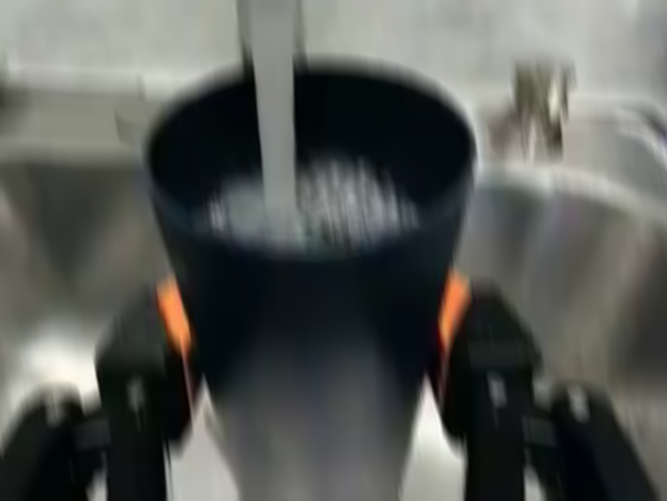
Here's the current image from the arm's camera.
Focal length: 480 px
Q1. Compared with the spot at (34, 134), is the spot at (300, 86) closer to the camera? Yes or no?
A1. yes

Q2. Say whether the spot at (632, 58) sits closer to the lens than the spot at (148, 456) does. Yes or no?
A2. no

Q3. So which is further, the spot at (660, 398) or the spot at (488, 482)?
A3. spot at (660, 398)

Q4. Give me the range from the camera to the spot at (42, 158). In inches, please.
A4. 13.4

